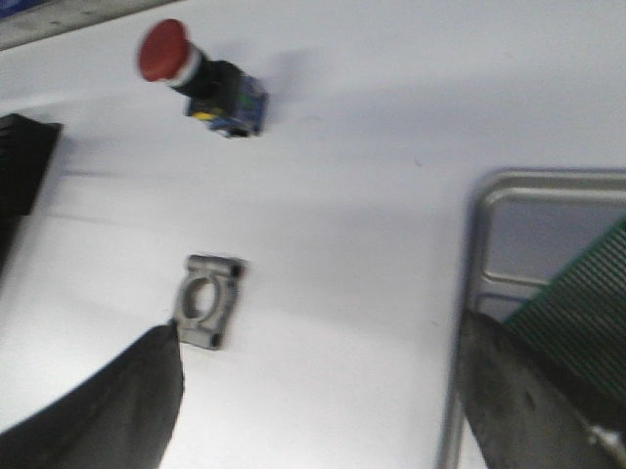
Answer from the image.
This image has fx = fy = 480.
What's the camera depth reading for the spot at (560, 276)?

approx. 0.200 meters

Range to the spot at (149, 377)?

approx. 0.096 meters

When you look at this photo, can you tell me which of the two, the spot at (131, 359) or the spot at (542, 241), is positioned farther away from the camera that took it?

the spot at (542, 241)

